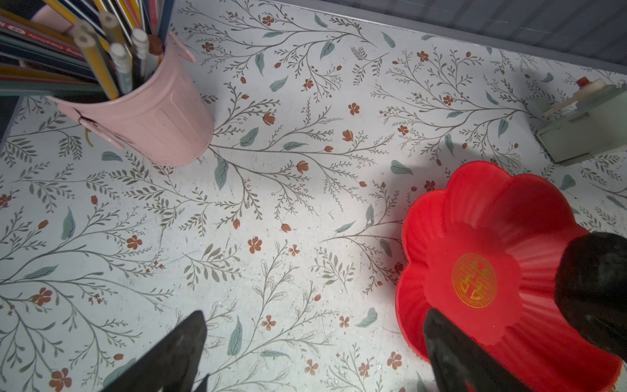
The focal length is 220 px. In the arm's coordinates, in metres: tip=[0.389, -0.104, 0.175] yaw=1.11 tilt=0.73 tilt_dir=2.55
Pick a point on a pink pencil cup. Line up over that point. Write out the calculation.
Pink pencil cup: at (159, 119)
Going straight down, the gripper lands at: (294, 283)
Offset right in the picture ≈ -0.121 m
Offset up in the picture ≈ 0.134 m
Picture right, in the arm's axes = (cos(yaw), sin(yaw)) = (cos(1.11), sin(1.11)) = (0.445, 0.896)
Picture up, in the arm's axes = (-sin(yaw), cos(yaw)) = (-0.896, 0.445)
Move = offset right × picture right + offset up × picture up = -0.121 × (0.445, 0.896) + 0.134 × (-0.896, 0.445) = (-0.174, -0.049) m
Goal = tip + move = (0.389, -0.104) + (-0.174, -0.049) = (0.215, -0.153) m
Distance to move = √((-0.174)² + (-0.049)²) = 0.181 m
Lined up before the move (within 0.02 m)? 0.181 ≥ 0.02, so no
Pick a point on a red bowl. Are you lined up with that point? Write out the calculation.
Red bowl: at (488, 232)
Going straight down, the gripper lands at: (294, 283)
Offset right in the picture ≈ 0.251 m
Offset up in the picture ≈ 0.057 m
Picture right, in the arm's axes = (cos(yaw), sin(yaw)) = (cos(1.11), sin(1.11)) = (0.445, 0.896)
Picture up, in the arm's axes = (-sin(yaw), cos(yaw)) = (-0.896, 0.445)
Move = offset right × picture right + offset up × picture up = 0.251 × (0.445, 0.896) + 0.057 × (-0.896, 0.445) = (0.061, 0.250) m
Goal = tip + move = (0.389, -0.104) + (0.061, 0.250) = (0.450, 0.146) m
Distance to move = √(0.061² + 0.250²) = 0.257 m
Lined up (within 0.02 m)? 0.257 ≥ 0.02, so no
